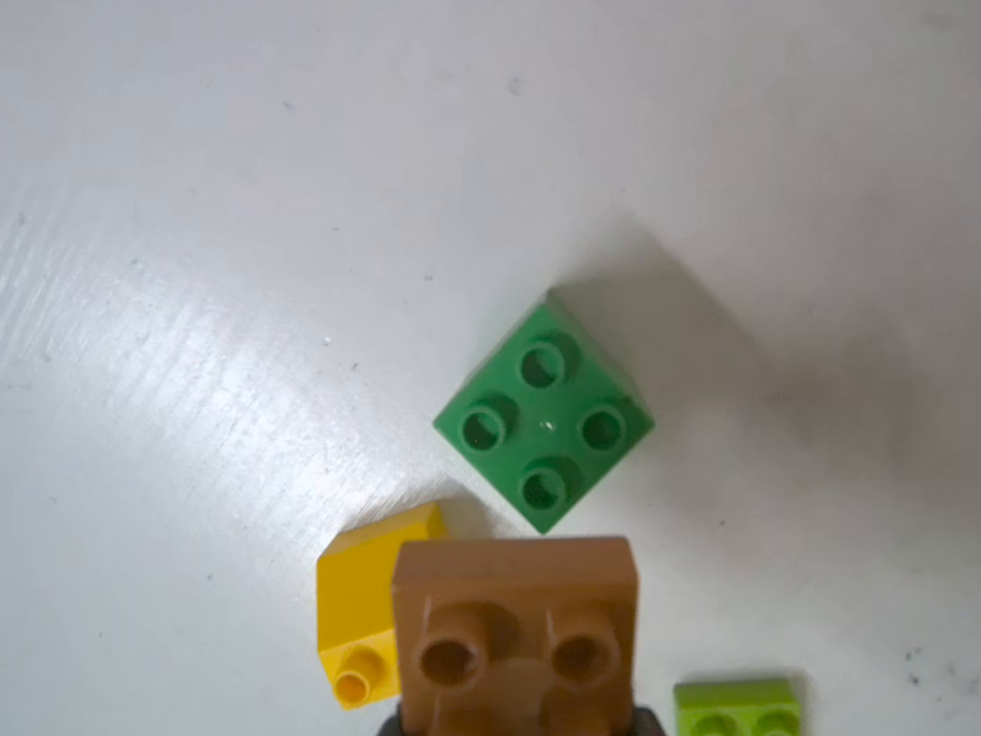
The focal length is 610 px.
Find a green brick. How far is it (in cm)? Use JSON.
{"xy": [549, 415], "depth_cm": 11.7}
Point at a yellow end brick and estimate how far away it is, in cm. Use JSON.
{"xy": [355, 567], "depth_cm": 15.6}
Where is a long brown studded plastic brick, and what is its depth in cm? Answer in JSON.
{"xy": [513, 613], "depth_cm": 8.4}
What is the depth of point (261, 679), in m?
0.184
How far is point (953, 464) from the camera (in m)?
0.161
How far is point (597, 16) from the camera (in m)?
0.142
